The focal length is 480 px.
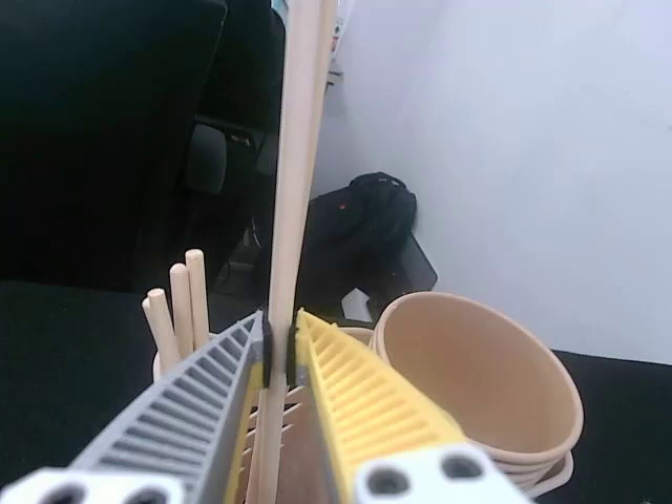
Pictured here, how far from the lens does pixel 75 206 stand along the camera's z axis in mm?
587

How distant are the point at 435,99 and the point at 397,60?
9.55 inches

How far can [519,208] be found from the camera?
3.120 feet

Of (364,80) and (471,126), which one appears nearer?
(471,126)

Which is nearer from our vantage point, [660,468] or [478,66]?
[660,468]

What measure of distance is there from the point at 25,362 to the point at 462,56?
115.5 centimetres

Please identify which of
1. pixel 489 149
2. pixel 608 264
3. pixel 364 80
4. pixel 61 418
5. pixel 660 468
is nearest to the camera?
pixel 61 418

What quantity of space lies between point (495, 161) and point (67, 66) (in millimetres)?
839

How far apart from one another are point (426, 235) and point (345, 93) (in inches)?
25.67

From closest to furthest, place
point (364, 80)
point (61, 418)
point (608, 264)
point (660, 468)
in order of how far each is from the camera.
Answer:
point (61, 418)
point (660, 468)
point (608, 264)
point (364, 80)

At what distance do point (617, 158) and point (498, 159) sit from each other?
0.906 feet

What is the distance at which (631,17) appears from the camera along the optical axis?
0.78 meters

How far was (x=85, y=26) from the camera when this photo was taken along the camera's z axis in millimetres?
451

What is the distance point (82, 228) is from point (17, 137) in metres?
0.14

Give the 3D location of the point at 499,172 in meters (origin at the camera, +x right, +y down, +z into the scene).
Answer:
(0.372, -0.155, 1.015)

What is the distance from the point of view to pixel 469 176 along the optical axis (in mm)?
1105

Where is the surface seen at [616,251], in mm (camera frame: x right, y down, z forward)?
(460, 9, 754)

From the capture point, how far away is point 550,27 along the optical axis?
0.94m

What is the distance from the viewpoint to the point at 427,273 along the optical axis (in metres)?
1.20

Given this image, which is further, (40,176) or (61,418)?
(40,176)

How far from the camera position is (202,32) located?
47.7 cm

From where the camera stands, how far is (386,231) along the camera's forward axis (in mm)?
1296

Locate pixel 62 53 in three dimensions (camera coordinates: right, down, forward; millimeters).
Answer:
(-252, -186, 462)
